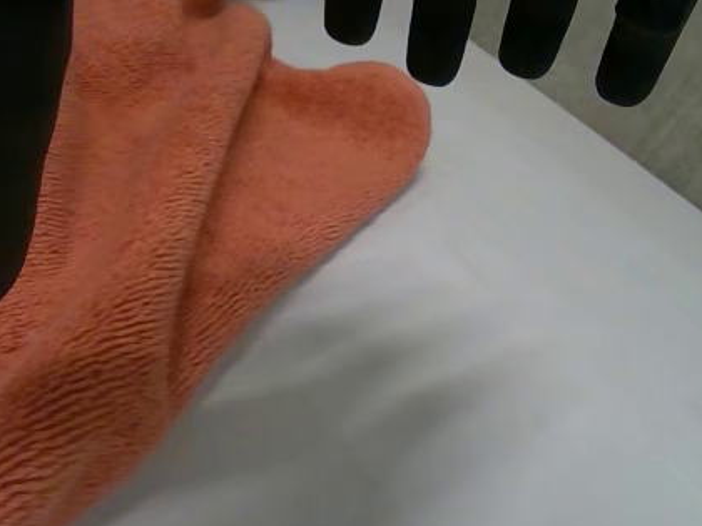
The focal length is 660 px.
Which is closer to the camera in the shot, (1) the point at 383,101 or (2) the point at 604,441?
(2) the point at 604,441

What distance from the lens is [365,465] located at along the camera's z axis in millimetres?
206

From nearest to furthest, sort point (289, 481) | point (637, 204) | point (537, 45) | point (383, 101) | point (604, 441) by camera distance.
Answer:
point (537, 45), point (289, 481), point (604, 441), point (383, 101), point (637, 204)

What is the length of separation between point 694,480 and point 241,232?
210mm

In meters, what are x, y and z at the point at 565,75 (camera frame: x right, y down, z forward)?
(0.229, -0.200, 0.706)

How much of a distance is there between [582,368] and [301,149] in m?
0.168

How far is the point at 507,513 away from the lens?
0.705 ft

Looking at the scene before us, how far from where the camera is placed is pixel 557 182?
49.1cm

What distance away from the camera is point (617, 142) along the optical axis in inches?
26.66

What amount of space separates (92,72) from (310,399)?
17.8cm

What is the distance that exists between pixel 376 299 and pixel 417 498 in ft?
0.297

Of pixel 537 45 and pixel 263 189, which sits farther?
pixel 263 189

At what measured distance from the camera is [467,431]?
0.777ft

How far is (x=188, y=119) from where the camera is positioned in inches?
10.76

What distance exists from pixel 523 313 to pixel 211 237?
154mm

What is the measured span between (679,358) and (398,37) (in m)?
0.400

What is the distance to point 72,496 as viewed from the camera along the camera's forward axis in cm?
15.0

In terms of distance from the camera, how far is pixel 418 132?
0.362m

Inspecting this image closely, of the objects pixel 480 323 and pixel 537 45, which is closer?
pixel 537 45

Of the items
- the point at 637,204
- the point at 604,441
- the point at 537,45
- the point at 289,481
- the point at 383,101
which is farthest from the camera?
the point at 637,204

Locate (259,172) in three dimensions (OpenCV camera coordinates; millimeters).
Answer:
(-42, -41, 300)

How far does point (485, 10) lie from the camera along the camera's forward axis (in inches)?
29.78

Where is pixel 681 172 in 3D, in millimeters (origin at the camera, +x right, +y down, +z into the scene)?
(320, -88, 641)
